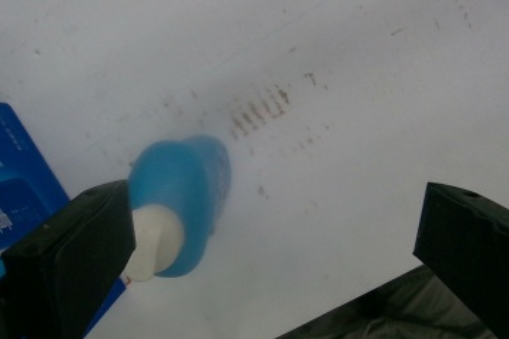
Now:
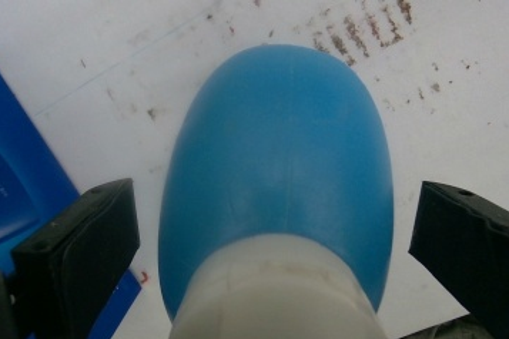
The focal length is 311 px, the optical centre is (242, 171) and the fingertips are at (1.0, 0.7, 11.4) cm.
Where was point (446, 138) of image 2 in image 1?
[322, 172]
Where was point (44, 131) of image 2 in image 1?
[61, 179]
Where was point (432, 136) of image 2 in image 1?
[313, 171]
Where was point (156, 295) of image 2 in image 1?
[137, 293]
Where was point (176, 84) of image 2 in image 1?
[146, 146]
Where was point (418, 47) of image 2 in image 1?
[295, 117]
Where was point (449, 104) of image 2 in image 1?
[320, 150]
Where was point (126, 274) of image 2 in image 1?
[118, 277]
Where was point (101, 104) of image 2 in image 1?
[99, 160]
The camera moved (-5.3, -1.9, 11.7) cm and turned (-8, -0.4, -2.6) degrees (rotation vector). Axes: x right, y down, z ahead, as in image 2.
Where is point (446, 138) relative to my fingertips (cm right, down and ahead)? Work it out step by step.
In image 1: (322, 172)
Lens distortion: small
With the camera's turn undone = (322, 172) rotated by (8, 0.4, 2.6) degrees = (326, 132)
Parallax in x = 326 - 446 = -120 px
Pixels from centre = 326 - 242 = 84 px
Depth = (focal length × move right - pixels from centre × move ahead) / parallax = (311 × (-5.3) - 84 × 11.7) / (-120) = (-1648.3 - 982.8) / (-120) = -2631.1 / (-120) = 21.9 cm
Right of the camera ≈ 14.6 cm
Down from the camera ≈ -2.3 cm
Offset = (right, down, depth) - fingertips = (14.6, -2.3, 21.9) - (1.0, 0.7, 11.4) = (13.6, -3.0, 10.5) cm
Between the fingers? no
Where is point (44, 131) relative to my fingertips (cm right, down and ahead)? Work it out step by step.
In image 1: (61, 179)
Lens distortion: small
With the camera's turn undone = (61, 179) rotated by (8, 0.4, 2.6) degrees = (63, 127)
Parallax in x = 63 - 44 = 19 px
Pixels from centre = 63 - 242 = -179 px
Depth = (focal length × move right - pixels from centre × move ahead) / parallax = (311 × (-5.3) - (-179) × 11.7) / 19 = (-1648.3 - (-2094.3)) / 19 = 446 / 19 = 23.5 cm
Right of the camera = (x - centre x) × depth / focal length = (44 - 242) × 23.5 / 311 = -15.0 cm
Down from the camera = (y - centre y) × depth / focal length = (131 - 171) × 23.5 / 311 = -3.0 cm
Offset = (right, down, depth) - fingertips = (-15.0, -3.0, 23.5) - (1.0, 0.7, 11.4) = (-16.0, -3.7, 12.1) cm
Between the fingers? no
